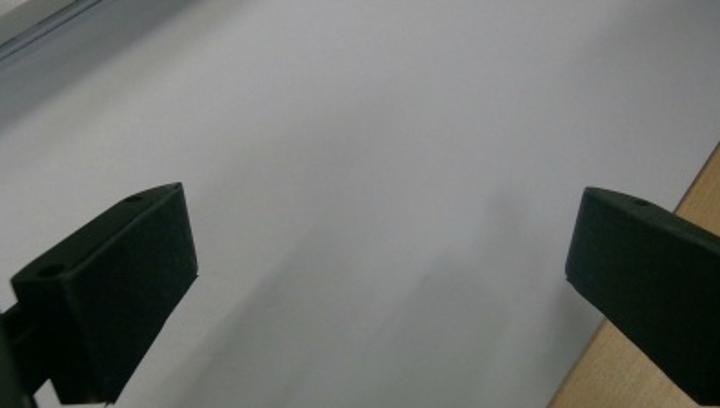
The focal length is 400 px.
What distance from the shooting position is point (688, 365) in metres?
0.066

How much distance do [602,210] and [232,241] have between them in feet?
0.343

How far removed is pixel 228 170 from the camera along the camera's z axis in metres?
0.143

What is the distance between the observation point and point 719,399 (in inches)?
2.50

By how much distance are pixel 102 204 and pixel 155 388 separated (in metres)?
0.068

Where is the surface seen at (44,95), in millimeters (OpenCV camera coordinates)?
(-134, -46, 165)

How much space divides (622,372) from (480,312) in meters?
0.040

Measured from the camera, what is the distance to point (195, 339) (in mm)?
115

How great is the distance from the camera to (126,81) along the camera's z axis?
0.546ft

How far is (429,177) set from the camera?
0.453 ft

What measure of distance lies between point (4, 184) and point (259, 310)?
113mm

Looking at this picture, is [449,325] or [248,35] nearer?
[449,325]

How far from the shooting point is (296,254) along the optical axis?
127 millimetres

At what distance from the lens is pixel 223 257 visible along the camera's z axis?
0.127 meters

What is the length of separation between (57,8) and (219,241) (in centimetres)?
14.4

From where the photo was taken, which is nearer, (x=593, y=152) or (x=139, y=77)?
(x=593, y=152)

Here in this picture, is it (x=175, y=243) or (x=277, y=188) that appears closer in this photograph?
(x=175, y=243)

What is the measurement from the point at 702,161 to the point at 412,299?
112 millimetres

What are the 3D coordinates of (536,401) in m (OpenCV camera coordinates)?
(0.047, 0.053, 0.104)

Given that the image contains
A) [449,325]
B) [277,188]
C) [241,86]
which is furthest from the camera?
[241,86]

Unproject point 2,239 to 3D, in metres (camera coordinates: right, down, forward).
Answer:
(-0.124, 0.012, 0.134)

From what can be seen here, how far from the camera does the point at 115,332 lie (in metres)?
0.062

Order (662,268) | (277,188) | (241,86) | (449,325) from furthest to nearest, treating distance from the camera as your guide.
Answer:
1. (241,86)
2. (277,188)
3. (449,325)
4. (662,268)
